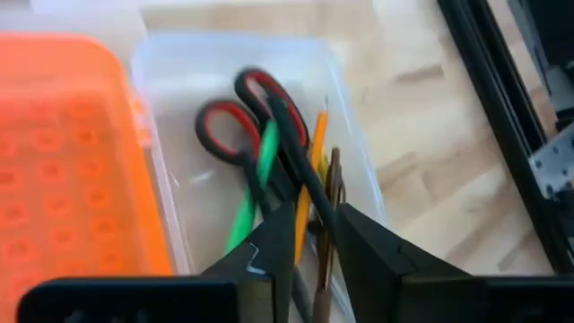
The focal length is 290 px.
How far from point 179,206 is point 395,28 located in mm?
349

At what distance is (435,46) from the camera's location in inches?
16.23

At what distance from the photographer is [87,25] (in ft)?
0.66

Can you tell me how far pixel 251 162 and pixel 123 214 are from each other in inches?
3.43

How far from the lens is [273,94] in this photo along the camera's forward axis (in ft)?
0.73

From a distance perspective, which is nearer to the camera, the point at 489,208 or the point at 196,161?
the point at 196,161

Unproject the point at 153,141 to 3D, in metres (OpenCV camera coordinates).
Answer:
(-0.094, -0.016, 0.200)

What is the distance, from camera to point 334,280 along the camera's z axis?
0.753 ft

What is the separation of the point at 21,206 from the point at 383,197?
0.28 m

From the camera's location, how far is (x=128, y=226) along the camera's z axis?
18.0 cm

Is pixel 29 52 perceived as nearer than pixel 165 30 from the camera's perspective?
Yes

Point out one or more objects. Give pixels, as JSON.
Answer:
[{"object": "clear tray", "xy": [354, 135]}]

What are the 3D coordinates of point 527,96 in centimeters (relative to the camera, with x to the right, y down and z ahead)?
(33.4, -9.4, 40.2)

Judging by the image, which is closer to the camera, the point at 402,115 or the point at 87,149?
the point at 87,149

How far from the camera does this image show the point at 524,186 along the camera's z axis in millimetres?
369

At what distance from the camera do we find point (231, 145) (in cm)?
22.0

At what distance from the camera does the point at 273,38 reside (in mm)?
276

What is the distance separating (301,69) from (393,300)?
0.839 feet
